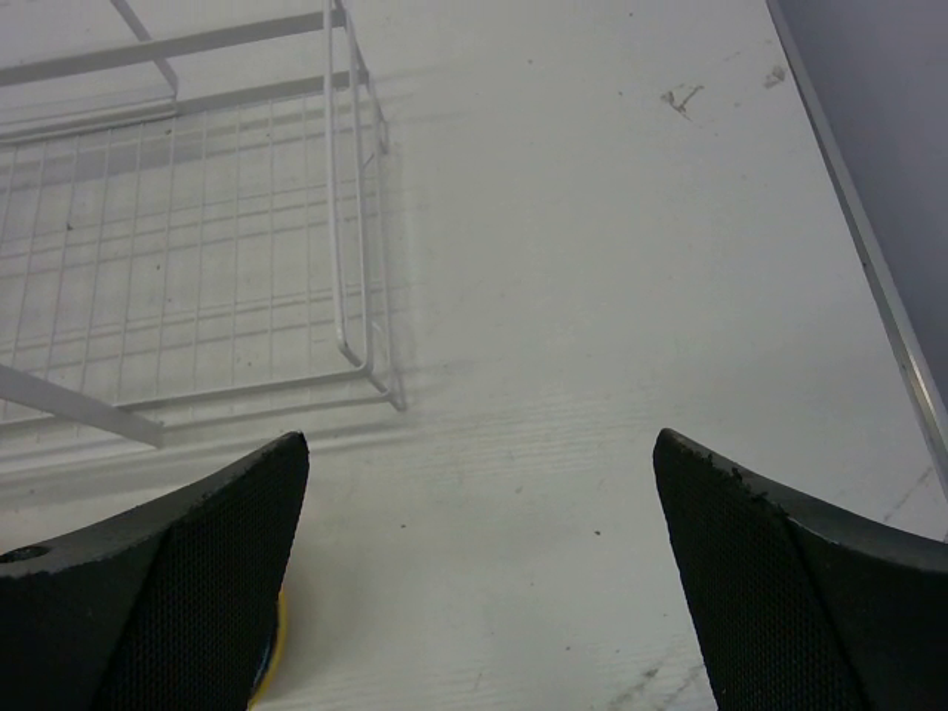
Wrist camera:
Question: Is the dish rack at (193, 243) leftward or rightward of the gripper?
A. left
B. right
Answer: A

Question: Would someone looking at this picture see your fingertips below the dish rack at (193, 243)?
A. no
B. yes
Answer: B

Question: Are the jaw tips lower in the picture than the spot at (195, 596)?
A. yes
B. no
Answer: B

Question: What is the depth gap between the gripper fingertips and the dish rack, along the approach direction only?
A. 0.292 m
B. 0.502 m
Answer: A

